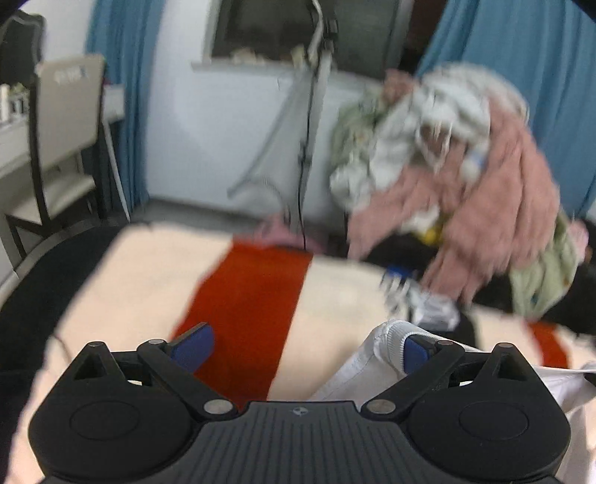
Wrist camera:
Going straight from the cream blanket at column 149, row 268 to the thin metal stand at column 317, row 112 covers 89.0cm.
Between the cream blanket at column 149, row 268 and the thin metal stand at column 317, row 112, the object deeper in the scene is the thin metal stand.
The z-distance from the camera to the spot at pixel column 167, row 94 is 103.9cm.
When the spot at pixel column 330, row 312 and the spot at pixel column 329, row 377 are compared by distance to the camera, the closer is the spot at pixel column 329, row 377.
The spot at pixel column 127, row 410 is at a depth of 5.0cm.
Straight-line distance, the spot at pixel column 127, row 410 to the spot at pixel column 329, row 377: 12.1cm.
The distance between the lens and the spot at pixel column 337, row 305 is 19.0cm.
